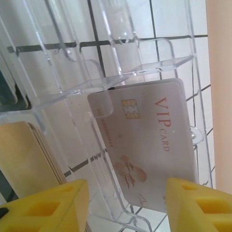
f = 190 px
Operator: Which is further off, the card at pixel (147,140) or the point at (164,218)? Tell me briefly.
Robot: The point at (164,218), I'd say.
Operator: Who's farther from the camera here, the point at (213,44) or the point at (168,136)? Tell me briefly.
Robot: Farther: the point at (213,44)
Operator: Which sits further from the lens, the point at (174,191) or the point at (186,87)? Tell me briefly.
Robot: My answer is the point at (186,87).
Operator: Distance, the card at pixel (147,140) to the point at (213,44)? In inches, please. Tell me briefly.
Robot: Roughly 14.8 inches in a straight line.
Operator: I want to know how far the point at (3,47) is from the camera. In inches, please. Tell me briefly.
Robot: Around 2.8 inches.
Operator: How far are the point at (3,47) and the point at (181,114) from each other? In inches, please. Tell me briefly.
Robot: approx 3.0 inches
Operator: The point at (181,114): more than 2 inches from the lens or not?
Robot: yes
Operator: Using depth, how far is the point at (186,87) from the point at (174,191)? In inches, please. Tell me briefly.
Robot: ~10.5 inches
